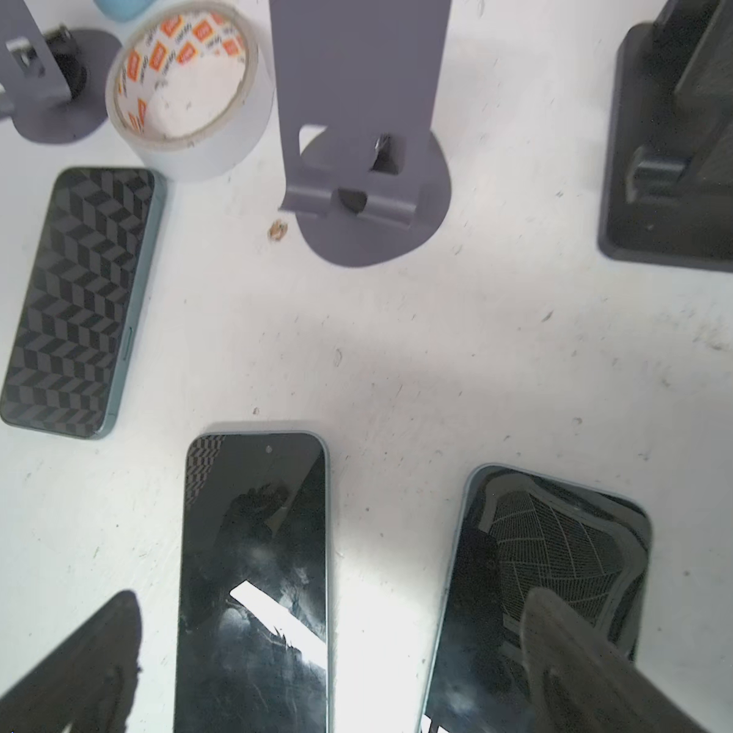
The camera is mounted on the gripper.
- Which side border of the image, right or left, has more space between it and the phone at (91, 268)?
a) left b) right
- b)
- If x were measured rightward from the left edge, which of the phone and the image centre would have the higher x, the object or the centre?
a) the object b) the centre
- b)
